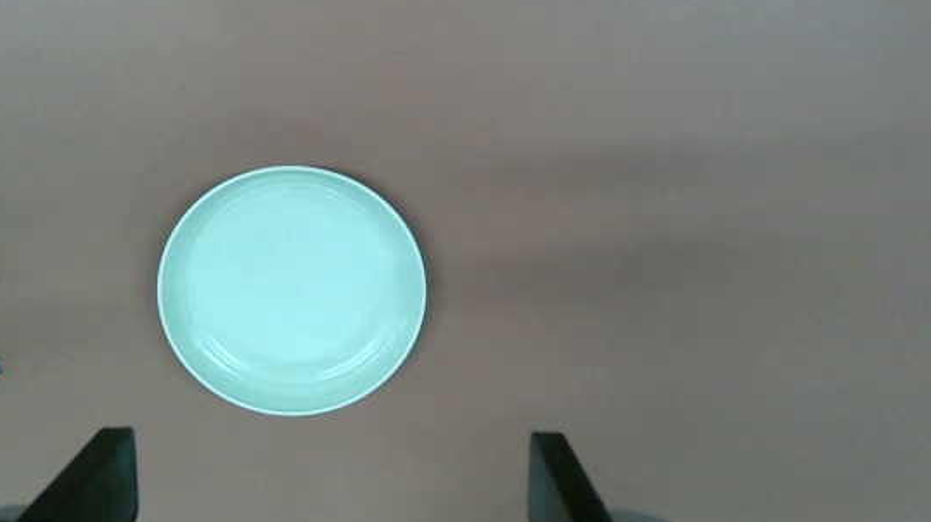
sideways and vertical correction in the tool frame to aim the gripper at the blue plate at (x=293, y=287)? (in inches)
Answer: Left 2.2 in and down 1.8 in.
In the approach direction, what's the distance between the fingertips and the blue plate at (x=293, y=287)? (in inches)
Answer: 13.9 in.
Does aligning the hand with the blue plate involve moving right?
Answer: Nope.
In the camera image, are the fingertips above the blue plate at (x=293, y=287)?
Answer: Nope.
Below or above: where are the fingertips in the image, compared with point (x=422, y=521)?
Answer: Above.
